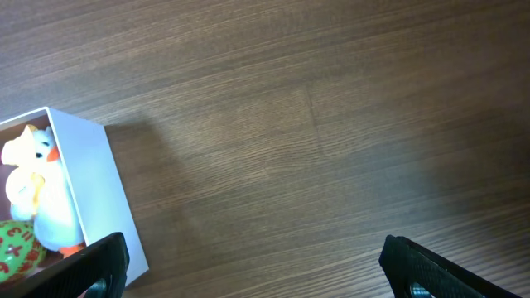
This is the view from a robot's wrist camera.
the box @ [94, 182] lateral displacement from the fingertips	0.177 m left
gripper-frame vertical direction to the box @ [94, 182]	down
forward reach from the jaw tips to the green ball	0.136 m
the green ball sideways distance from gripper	0.254 m left
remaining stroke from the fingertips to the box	0.167 m
